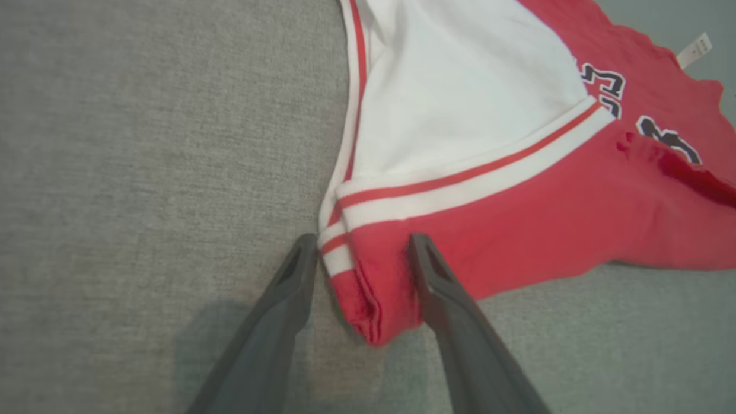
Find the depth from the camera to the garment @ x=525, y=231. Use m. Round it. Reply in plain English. Measured from the camera, the garment @ x=525, y=231 is 0.12 meters away.
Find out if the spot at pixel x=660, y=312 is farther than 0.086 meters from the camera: Yep.
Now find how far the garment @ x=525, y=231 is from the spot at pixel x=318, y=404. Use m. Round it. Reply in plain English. From the spot at pixel x=318, y=404 to the garment @ x=525, y=231 it is 0.10 meters.
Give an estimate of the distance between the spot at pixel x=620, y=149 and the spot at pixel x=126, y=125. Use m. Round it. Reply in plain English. Going straight from the spot at pixel x=620, y=149 to the spot at pixel x=126, y=125 covers 0.24 meters.
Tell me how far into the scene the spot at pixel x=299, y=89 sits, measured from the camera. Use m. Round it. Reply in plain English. The spot at pixel x=299, y=89 appears at a camera distance of 0.11 meters.
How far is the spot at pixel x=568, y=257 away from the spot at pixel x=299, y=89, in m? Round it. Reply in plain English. The estimated distance from the spot at pixel x=299, y=89 to the spot at pixel x=568, y=257 is 0.14 meters.
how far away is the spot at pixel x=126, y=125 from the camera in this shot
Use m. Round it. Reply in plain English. The distance between the camera and the spot at pixel x=126, y=125 comes out to 0.09 meters.
